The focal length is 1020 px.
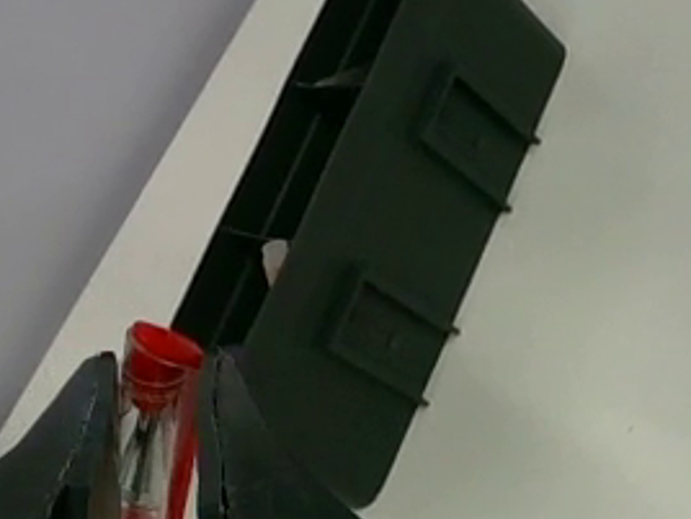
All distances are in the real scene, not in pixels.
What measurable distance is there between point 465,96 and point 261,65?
0.240 meters

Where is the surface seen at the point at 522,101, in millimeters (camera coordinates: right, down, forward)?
(75, -68, 455)

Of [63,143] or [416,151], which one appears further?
[63,143]

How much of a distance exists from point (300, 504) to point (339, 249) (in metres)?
0.303

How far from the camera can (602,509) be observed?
36.7cm

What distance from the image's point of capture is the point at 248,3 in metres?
0.712

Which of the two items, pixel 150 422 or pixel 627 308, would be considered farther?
pixel 627 308

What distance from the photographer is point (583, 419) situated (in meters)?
0.388

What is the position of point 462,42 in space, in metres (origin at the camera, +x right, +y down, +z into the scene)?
(0.047, -0.088, 0.425)

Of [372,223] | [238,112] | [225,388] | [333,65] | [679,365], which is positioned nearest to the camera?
[225,388]

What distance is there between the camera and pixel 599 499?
0.370 meters

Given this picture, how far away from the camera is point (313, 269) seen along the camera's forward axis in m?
0.387

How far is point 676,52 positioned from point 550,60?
2.11 inches

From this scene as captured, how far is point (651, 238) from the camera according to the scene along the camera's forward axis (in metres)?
0.404

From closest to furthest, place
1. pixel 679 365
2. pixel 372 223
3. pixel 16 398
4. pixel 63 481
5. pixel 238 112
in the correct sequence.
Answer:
pixel 63 481 → pixel 679 365 → pixel 372 223 → pixel 238 112 → pixel 16 398

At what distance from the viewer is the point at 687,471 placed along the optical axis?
1.164 ft

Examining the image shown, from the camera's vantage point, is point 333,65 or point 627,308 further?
point 333,65

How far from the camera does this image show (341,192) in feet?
1.282

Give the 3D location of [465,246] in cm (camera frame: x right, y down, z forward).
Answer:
(4.9, -0.5, 44.4)

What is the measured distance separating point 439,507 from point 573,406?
0.066m

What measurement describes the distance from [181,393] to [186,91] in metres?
0.577

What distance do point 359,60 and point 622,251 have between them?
137 millimetres

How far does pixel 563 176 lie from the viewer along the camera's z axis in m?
0.444
